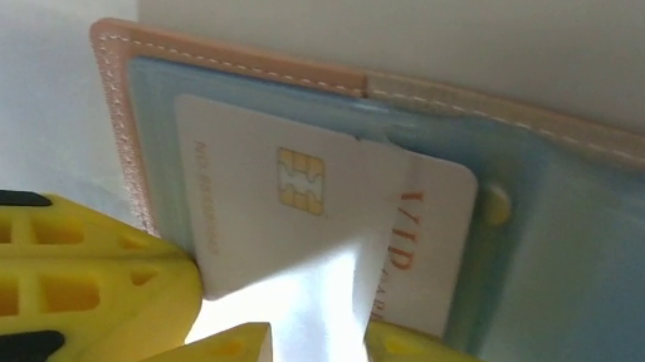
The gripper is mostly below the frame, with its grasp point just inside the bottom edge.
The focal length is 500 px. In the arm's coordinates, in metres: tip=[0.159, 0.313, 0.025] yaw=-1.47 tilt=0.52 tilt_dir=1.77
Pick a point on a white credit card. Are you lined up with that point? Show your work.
White credit card: at (247, 195)
Going straight down, the gripper lands at: (328, 326)
Gap right in the image ≈ -0.019 m
Gap up in the image ≈ 0.025 m
Image right, in the arm's axes = (cos(yaw), sin(yaw)) = (cos(-1.47), sin(-1.47)) = (0.101, -0.995)
Image up, in the arm's axes = (-sin(yaw), cos(yaw)) = (0.995, 0.101)
Move = gap right * image right + gap up * image up = -0.019 * (0.101, -0.995) + 0.025 * (0.995, 0.101) = (0.023, 0.021) m
New position = tip + move = (0.159, 0.313) + (0.023, 0.021) = (0.182, 0.334) m
Length of the move = sqrt(0.023^2 + 0.021^2) = 0.031 m
Lined up (within 0.02 m)? 0.031 >= 0.02, so no
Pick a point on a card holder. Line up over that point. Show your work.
Card holder: at (223, 58)
Going straight down, the gripper lands at: (328, 326)
Gap right in the image ≈ -0.025 m
Gap up in the image ≈ 0.050 m
Image right, in the arm's axes = (cos(yaw), sin(yaw)) = (cos(-1.47), sin(-1.47)) = (0.101, -0.995)
Image up, in the arm's axes = (-sin(yaw), cos(yaw)) = (0.995, 0.101)
Move = gap right * image right + gap up * image up = -0.025 * (0.101, -0.995) + 0.050 * (0.995, 0.101) = (0.047, 0.030) m
New position = tip + move = (0.159, 0.313) + (0.047, 0.030) = (0.206, 0.343) m
Length of the move = sqrt(0.047^2 + 0.030^2) = 0.056 m
Lined up before the move (within 0.02 m)? 0.056 >= 0.02, so no
